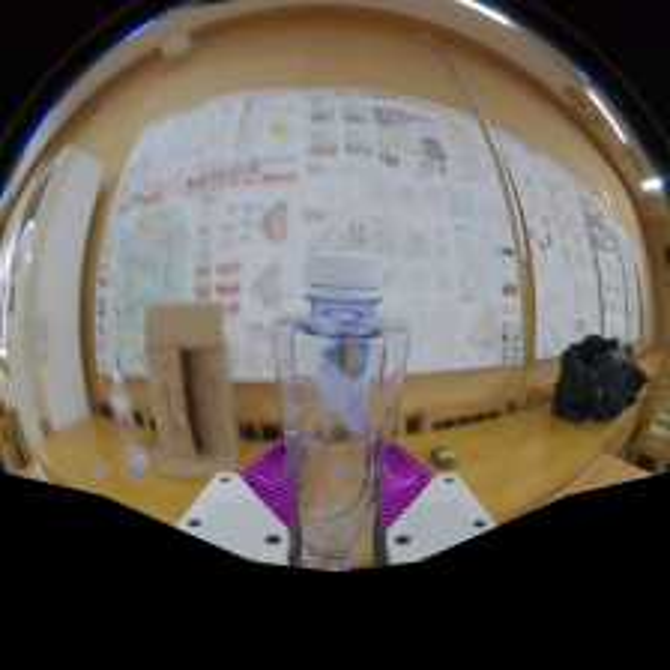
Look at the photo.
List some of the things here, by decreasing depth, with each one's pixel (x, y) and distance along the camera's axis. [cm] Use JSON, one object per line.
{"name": "white paper poster", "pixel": [228, 198], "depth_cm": 72.6}
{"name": "brown cardboard box", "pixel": [186, 351], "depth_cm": 57.9}
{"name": "small black yellow object", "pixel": [441, 456], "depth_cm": 54.4}

